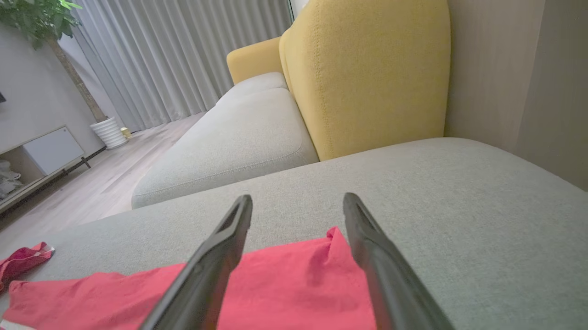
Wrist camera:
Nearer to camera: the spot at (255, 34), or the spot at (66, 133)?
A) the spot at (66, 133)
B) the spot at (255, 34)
A
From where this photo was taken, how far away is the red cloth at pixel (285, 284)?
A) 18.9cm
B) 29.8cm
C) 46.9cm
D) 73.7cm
A
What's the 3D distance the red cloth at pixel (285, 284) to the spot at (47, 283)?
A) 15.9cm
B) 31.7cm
B
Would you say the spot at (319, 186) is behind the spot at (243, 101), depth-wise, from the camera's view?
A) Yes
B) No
B
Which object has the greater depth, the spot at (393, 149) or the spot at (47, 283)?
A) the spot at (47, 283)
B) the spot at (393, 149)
B
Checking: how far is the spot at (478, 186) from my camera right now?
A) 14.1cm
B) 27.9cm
B
